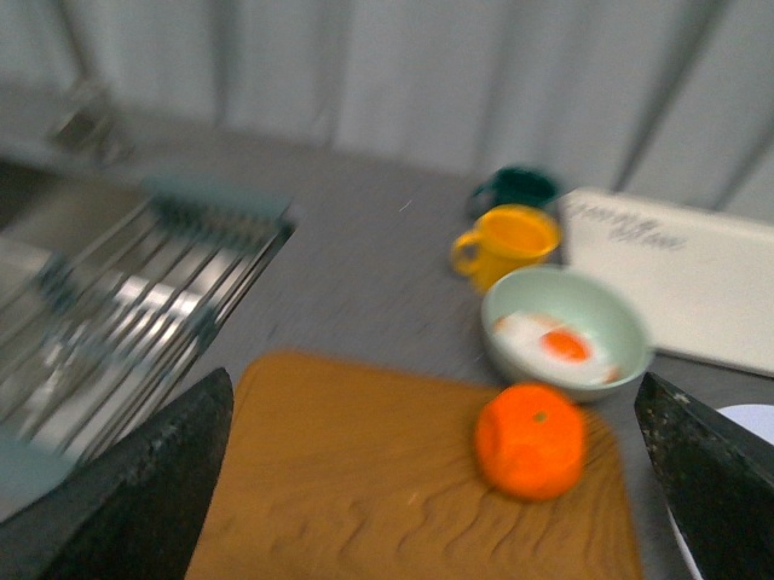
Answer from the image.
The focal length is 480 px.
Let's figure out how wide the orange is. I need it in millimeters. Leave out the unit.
72
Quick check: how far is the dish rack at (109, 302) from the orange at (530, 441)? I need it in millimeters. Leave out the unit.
446
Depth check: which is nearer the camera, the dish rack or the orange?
orange
